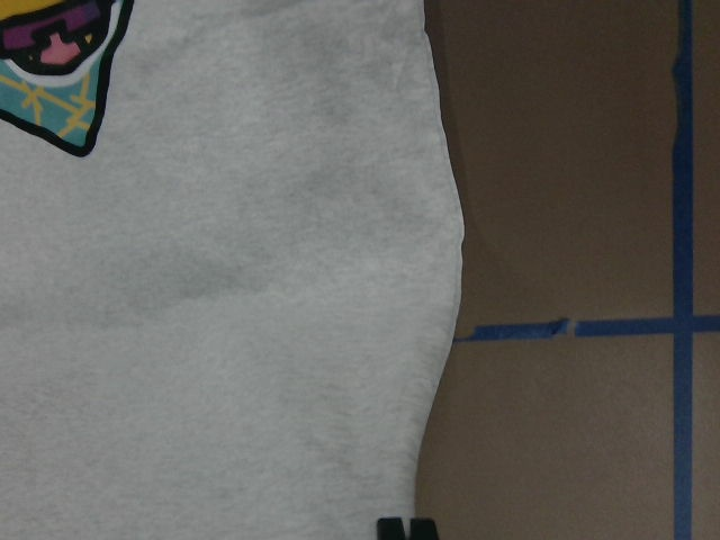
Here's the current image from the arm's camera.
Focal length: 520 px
> Can you tell how far point x=681, y=423 is from the camera? I need it in cm.
29.3
> Report the depth value at point x=208, y=158. I need it in cm.
28.5
> What depth does the camera see point x=140, y=64 at? I need it in cm.
28.0
> What's the camera depth reading for point x=43, y=289? I need it in cm.
30.6
> How far is point x=506, y=383 from me, looking through this camera? I need it in cm.
31.1
> Compute the depth of point x=327, y=236 in camera coordinates. I need it in cm.
28.3
> What's the length of the vector from point x=681, y=423 to point x=43, y=289? I need it in cm.
37.6
> Please report the distance between the lens and point x=479, y=69. I need it in cm.
28.9
